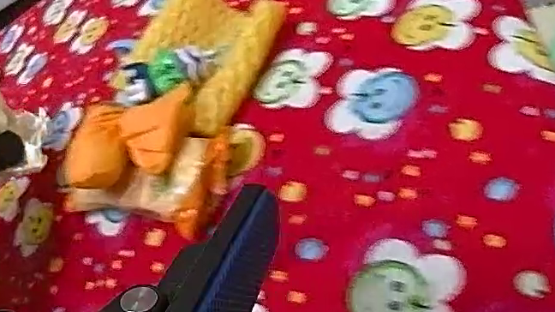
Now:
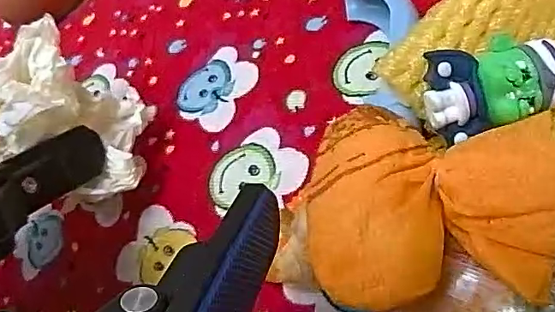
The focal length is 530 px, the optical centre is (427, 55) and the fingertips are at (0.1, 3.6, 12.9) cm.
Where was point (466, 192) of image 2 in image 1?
[126, 126]
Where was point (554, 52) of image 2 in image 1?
[188, 51]
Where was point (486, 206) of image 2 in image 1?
[130, 131]
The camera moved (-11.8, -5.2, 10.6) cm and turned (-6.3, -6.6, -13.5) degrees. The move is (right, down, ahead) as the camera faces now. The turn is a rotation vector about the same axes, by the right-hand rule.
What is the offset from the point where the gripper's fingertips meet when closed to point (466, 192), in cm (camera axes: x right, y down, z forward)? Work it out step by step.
Same point in image 1: (126, 126)
Lens distortion: too large to triangulate
Depth by eye ≈ 11.4 cm
Right of the camera = (x - centre x) · depth / focal length = (466 - 427) · 11.4 / 530 = 0.8 cm
Down from the camera = (y - centre y) · depth / focal length = (192 - 55) · 11.4 / 530 = 2.9 cm
From the fingertips = (right, down, depth) - fingertips = (0.8, 2.9, 11.4) - (0.1, 3.6, 12.9) = (0.7, -0.7, -1.5) cm
Between the fingers? maybe
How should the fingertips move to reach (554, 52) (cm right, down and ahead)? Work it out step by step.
Same point in image 1: (188, 51)
Lens distortion: too large to triangulate
Depth by eye ≈ 14.4 cm
Right of the camera = (x - centre x) · depth / focal length = (554 - 427) · 14.4 / 530 = 3.5 cm
Down from the camera = (y - centre y) · depth / focal length = (52 - 55) · 14.4 / 530 = -0.1 cm
From the fingertips = (right, down, depth) - fingertips = (3.5, -0.1, 14.4) - (0.1, 3.6, 12.9) = (3.4, -3.7, 1.5) cm
Between the fingers? no
